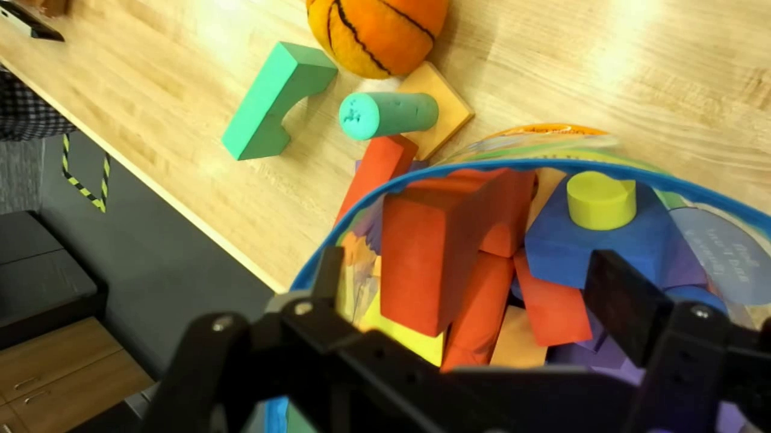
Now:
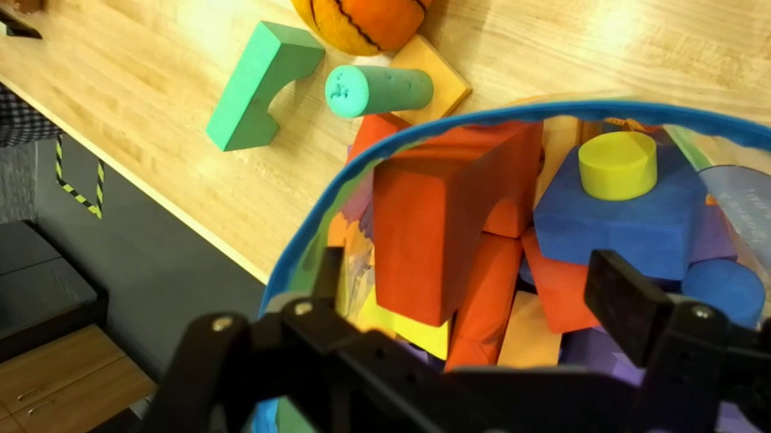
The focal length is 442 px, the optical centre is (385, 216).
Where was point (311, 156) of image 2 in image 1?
[320, 168]
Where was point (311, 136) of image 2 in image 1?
[320, 149]
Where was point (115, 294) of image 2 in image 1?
[115, 288]
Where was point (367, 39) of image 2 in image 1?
[378, 65]
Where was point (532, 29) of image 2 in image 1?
[533, 62]
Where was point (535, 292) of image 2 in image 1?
[524, 308]
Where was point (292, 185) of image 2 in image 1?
[300, 194]
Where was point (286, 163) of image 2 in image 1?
[295, 173]
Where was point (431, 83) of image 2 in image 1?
[437, 107]
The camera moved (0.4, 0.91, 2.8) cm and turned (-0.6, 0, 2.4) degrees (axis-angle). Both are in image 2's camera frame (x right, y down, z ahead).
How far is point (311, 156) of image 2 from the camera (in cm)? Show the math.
Same point in image 1: (320, 168)
Lens distortion: small
With the camera's turn undone = (320, 168) rotated by (0.6, 0, -2.4) degrees = (318, 166)
Parallax in y = 166 - 156 = 10 px
Pixels from centre = 166 - 216 = -50 px
Depth = (focal length · move down - pixels from centre · move ahead) / parallax = (442 · 0.91 - (-50) · 2.8) / 10 = (402.22 - (-140)) / 10 = 542.22 / 10 = 54.2 cm
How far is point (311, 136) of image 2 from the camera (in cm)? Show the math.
Same point in image 1: (320, 149)
Lens distortion: small
With the camera's turn undone = (320, 149) rotated by (0.6, 0, -2.4) degrees = (317, 147)
Parallax in y = 147 - 136 = 11 px
Pixels from centre = 147 - 216 = -69 px
Depth = (focal length · move down - pixels from centre · move ahead) / parallax = (442 · 0.91 - (-69) · 2.8) / 11 = (402.22 - (-193.2)) / 11 = 595.42 / 11 = 54.1 cm
